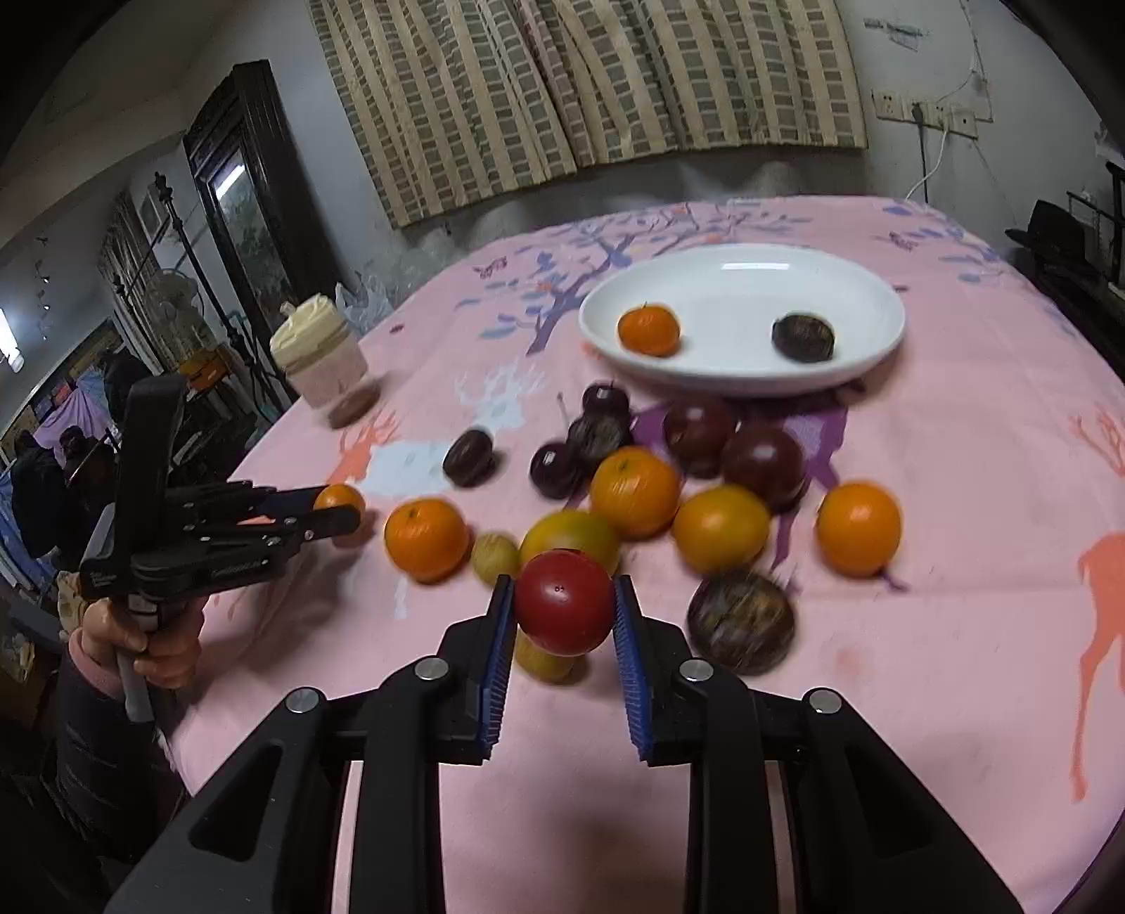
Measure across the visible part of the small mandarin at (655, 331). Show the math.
Physical span ≈ 4.4 cm
Endpoints: (616, 331), (680, 331)
Span in the image = 680 - 616 = 64 px
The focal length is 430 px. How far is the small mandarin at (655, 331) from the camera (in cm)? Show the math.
Depth = focal length × physical span / span in the image = 430 × 4.4 / 64 = 29.6 cm
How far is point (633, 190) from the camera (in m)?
1.008
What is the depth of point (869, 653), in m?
0.124
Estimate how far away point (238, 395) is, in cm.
214.5
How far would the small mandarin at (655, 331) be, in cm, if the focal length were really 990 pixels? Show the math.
Depth = focal length × physical span / span in the image = 990 × 4.4 / 64 = 68.1 cm
